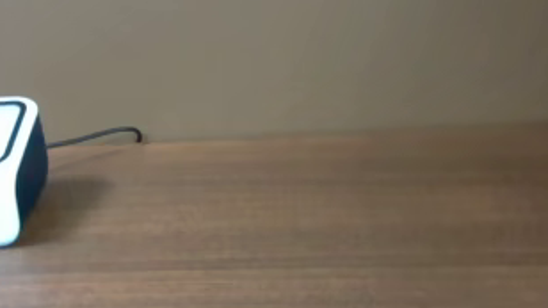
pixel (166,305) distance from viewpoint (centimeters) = 39
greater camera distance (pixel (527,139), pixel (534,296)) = pixel (527,139)
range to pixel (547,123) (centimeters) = 64
